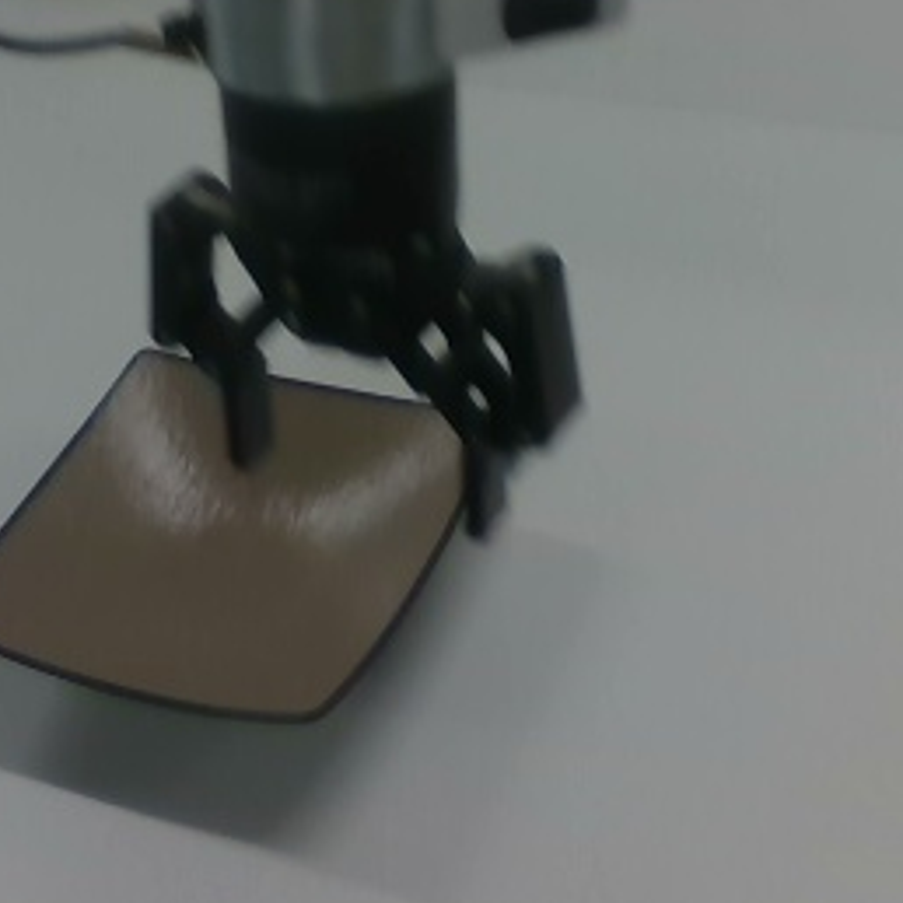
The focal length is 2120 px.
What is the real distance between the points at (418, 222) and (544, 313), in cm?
4.9
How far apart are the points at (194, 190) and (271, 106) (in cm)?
8.4
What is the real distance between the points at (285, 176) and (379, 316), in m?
0.061
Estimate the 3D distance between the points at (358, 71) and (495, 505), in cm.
17.0
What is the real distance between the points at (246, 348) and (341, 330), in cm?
3.6
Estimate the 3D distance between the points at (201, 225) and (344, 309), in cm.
6.5
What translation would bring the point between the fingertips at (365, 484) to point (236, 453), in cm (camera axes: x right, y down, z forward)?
-4.5, -0.9, 1.1
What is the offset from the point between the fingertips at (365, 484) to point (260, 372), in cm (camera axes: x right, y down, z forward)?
-3.6, -3.8, 1.1
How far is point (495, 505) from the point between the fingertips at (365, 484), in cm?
5.5
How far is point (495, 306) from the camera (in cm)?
65.0
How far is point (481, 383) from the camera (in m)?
0.693
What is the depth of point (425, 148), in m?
0.638
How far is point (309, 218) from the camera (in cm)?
64.2
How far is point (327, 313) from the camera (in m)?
0.690
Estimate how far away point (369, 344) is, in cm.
68.6
